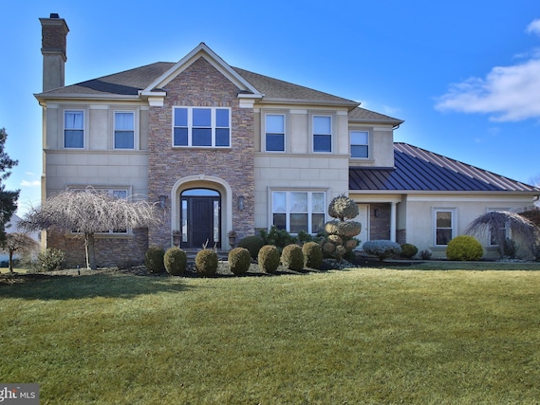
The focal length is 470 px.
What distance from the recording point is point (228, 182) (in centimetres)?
1765

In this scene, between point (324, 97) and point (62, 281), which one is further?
point (324, 97)

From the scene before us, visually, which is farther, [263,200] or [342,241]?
[263,200]

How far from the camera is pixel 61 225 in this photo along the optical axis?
1418 cm

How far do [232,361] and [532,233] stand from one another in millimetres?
16342

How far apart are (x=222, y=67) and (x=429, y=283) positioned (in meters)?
11.1

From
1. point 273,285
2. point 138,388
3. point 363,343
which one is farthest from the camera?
point 273,285

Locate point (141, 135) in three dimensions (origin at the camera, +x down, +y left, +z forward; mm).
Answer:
(-2589, 4919, 18046)

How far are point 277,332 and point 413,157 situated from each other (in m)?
17.6

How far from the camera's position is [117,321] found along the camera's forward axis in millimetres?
8190

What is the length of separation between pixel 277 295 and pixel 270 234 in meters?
7.10

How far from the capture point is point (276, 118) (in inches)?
739

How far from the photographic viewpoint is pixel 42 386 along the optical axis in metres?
5.94

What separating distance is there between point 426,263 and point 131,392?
43.5ft

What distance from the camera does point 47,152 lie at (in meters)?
17.6

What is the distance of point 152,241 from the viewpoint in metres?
17.3

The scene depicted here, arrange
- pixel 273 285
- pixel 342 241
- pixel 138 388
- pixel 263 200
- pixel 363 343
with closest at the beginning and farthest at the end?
1. pixel 138 388
2. pixel 363 343
3. pixel 273 285
4. pixel 342 241
5. pixel 263 200

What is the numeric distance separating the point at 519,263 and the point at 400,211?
529 cm

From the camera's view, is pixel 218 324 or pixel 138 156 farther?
pixel 138 156

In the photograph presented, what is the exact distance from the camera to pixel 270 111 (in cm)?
1867

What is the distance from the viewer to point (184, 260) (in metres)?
13.3

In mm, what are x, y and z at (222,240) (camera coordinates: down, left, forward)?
(1473, 1839, 18187)

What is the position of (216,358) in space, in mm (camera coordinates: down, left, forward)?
(2197, 745, 6575)
